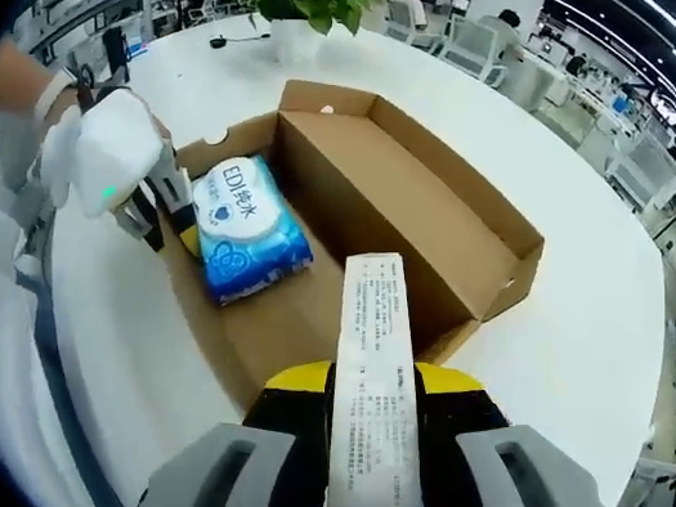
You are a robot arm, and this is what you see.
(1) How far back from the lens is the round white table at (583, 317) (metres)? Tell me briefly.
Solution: 0.260 m from the camera.
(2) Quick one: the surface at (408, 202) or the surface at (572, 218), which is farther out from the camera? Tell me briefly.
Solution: The surface at (572, 218) is further.
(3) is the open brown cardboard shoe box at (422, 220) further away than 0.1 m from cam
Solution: Yes
